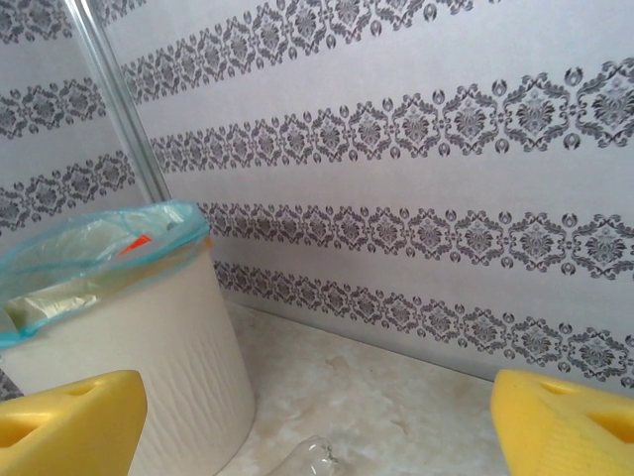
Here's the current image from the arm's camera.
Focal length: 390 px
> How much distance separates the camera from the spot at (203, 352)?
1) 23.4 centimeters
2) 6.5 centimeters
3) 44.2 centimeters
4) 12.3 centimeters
3
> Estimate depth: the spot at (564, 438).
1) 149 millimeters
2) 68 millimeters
2
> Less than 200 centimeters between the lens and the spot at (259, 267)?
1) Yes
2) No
1
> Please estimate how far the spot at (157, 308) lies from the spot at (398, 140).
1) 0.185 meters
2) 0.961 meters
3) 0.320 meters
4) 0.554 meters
3
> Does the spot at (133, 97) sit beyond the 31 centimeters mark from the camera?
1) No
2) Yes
2
